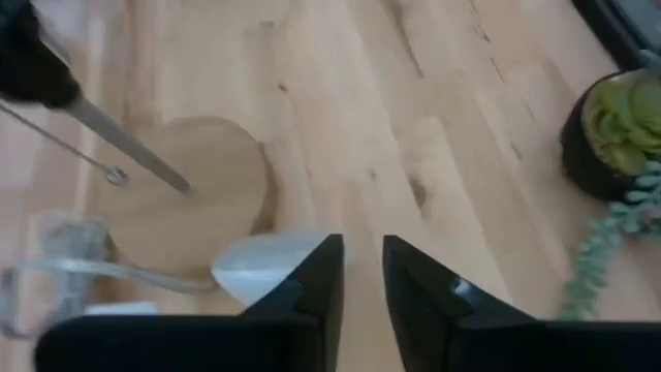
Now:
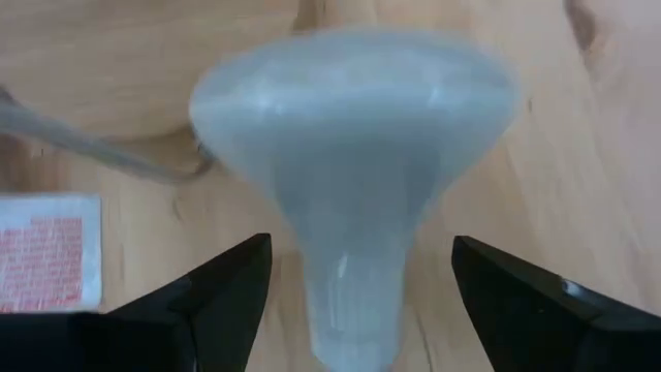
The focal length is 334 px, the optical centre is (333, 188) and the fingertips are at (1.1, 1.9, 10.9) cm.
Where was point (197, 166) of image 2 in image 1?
[211, 286]
